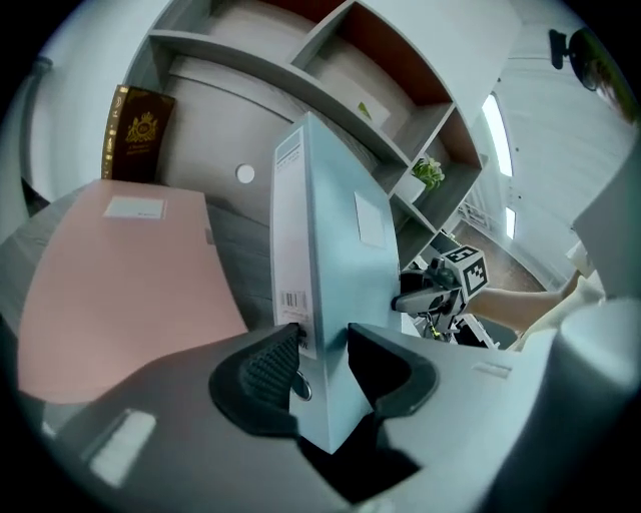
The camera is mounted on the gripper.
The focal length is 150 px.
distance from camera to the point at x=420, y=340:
6.5 centimetres
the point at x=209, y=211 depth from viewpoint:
32.5 centimetres
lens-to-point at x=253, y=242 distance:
34.3 centimetres
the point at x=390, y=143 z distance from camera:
24.4 centimetres
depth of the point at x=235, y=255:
27.9 centimetres
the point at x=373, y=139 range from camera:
26.8 centimetres
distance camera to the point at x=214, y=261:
17.1 centimetres
